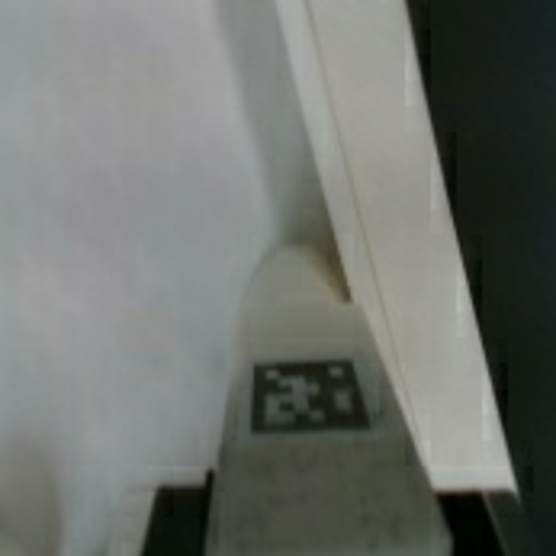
What's the depth of the spot at (377, 310) in this frame (centimetres)? -> 13.2 cm
The spot at (181, 143) is less than 30 cm from camera, true? Return a boolean. -> true
quick q: the spot at (464, 165) under 10 cm from the cam? Return a boolean. -> false
Please determine how far apart the spot at (425, 59) and the spot at (4, 268) are. [centimetres] -> 13.0 cm
What distance is there between the spot at (181, 143) and the spot at (204, 210) (centimetres)? -> 1.3 cm
What depth would a depth sensor at the camera report for the spot at (425, 59) (centimetres)? -> 14.7 cm
